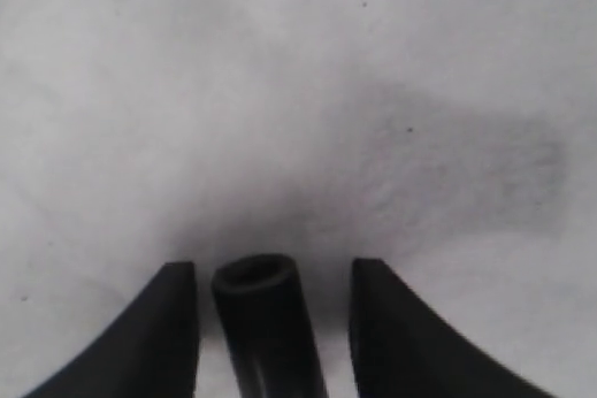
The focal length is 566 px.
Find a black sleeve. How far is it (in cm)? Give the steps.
Position in the image: (271, 351)
Edges: (233, 360), (313, 339)
Size in the image = sqrt((313 - 233)**2 + (360 - 339)**2) = 83 px
Actual size ~ 1.6 cm
Depth = focal length * actual size / size in the image = 566 * 1.6 / 83 = 10.9 cm
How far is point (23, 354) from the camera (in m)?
0.123
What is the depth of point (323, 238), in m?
0.122
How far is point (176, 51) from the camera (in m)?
0.113
